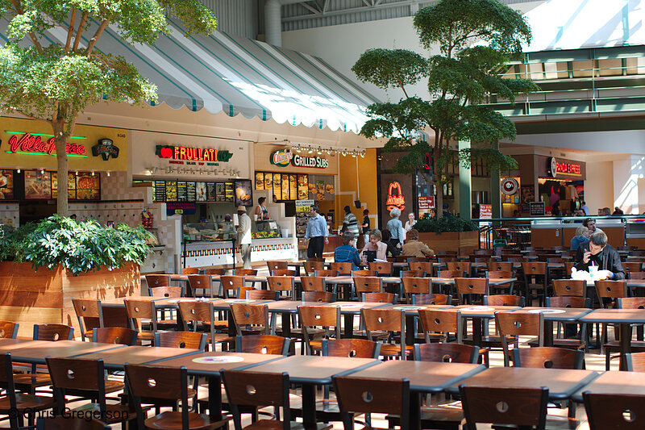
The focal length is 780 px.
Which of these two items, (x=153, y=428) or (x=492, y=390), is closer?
(x=492, y=390)

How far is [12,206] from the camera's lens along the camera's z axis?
14438 mm

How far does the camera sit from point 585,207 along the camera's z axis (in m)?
26.1

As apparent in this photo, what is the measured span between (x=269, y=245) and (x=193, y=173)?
2443mm

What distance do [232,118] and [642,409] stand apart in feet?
54.1

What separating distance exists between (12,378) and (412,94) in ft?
64.2

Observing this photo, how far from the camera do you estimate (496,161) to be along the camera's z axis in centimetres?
1525

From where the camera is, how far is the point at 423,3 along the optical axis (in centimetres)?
2325

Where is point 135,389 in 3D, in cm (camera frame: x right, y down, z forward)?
(-95, 88, 395)

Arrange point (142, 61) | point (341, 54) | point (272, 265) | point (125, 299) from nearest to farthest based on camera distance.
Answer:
point (125, 299) → point (272, 265) → point (142, 61) → point (341, 54)

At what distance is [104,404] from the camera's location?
411 centimetres

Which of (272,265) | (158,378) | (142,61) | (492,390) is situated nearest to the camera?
(492,390)

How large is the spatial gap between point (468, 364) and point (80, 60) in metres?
5.80

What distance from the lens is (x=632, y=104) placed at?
58.4 ft

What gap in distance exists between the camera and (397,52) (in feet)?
49.3

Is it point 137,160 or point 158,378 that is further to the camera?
point 137,160

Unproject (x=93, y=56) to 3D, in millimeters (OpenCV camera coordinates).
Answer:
(-2683, -1855, 9125)

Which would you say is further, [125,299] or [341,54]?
[341,54]

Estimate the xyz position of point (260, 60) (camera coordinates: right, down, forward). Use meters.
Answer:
(-1.49, -3.69, 18.52)

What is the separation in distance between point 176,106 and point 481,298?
5599 mm

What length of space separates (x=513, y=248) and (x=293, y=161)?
9061 millimetres

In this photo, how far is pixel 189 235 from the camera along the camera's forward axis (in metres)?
15.7

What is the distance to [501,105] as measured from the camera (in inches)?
719
